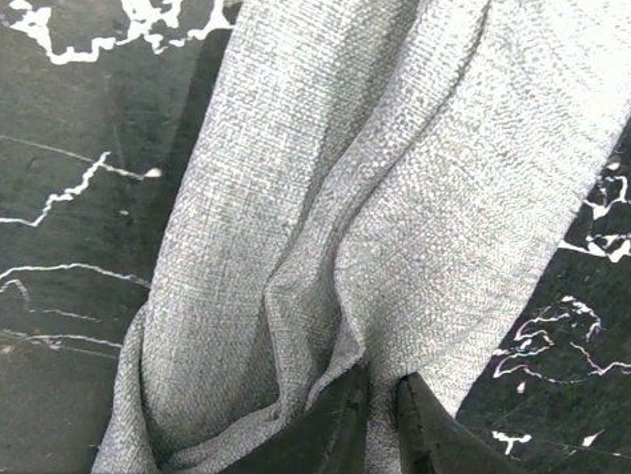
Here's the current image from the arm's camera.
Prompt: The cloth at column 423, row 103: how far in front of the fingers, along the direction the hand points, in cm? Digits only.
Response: 2.9

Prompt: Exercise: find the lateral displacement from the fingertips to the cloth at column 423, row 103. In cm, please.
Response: 1.0 right

